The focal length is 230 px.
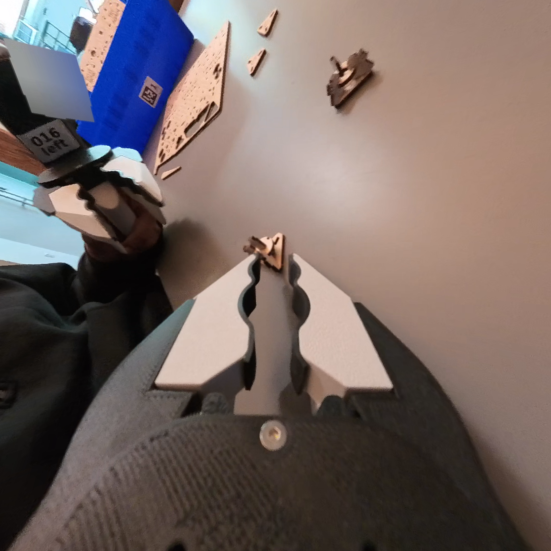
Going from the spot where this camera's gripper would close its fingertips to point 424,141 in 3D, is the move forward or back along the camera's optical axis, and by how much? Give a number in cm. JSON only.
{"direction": "back", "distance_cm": 2.9}

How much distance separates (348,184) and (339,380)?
0.408 feet

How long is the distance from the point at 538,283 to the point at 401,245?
0.050 m

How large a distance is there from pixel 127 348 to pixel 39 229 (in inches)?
193.47

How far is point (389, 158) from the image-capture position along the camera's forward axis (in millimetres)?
134

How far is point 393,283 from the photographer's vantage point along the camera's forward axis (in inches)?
4.60

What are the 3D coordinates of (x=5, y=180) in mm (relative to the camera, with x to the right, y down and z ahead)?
(-4549, -1594, 3896)

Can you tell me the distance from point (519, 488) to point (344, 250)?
0.371 feet

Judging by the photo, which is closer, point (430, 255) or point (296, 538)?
point (296, 538)

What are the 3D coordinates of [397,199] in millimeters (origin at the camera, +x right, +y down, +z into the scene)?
(66, -41, 125)

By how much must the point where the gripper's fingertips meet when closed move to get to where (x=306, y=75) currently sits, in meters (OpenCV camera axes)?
(0.027, -0.160, 0.049)

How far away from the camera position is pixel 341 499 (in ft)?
0.136

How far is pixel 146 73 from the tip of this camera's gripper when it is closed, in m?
0.510

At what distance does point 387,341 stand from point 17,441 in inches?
11.07

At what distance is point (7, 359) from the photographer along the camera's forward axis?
221 mm

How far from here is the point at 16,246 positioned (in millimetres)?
3121

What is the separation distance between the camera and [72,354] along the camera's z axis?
246 millimetres

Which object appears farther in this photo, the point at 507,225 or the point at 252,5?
the point at 252,5

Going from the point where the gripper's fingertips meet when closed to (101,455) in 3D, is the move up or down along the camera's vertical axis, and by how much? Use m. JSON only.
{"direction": "down", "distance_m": 0.053}

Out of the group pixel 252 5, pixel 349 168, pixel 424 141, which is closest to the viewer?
pixel 424 141

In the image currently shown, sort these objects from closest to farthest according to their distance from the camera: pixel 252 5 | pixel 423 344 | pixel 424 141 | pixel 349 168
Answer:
1. pixel 423 344
2. pixel 424 141
3. pixel 349 168
4. pixel 252 5

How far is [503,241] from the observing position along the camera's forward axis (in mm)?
94

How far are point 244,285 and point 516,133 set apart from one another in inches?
5.31

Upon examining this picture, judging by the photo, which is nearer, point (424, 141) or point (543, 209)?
point (543, 209)

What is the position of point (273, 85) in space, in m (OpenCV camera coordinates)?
(-0.002, -0.190, 0.230)

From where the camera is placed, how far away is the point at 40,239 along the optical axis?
11.419 ft

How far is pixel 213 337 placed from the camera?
7.8 centimetres
